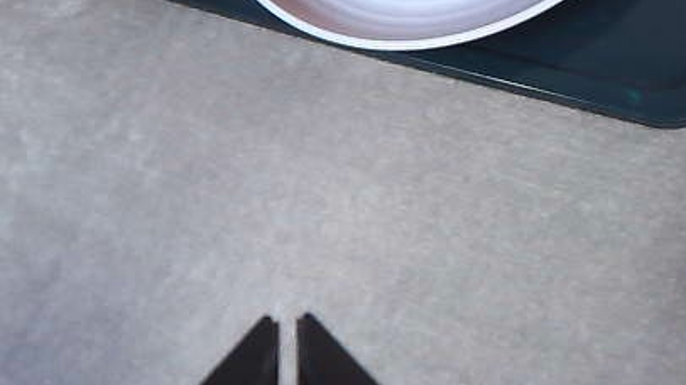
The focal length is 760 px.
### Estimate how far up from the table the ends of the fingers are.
173 mm

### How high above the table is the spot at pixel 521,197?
0 mm

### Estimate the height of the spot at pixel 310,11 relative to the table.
16 mm

